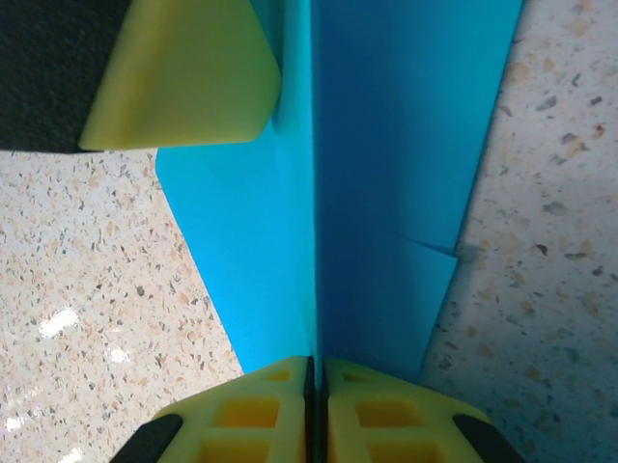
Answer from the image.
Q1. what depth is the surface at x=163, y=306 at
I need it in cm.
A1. I'd say 12.4cm.

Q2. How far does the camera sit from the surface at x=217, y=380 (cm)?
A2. I'd say 11.3cm.

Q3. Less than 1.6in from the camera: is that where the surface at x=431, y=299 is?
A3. Nope.

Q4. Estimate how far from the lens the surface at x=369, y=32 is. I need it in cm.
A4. Looks like 8.9cm.

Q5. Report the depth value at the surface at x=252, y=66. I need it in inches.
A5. Roughly 2.7in from the viewpoint.

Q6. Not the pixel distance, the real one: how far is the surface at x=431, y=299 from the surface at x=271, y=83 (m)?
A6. Just about 0.057m.

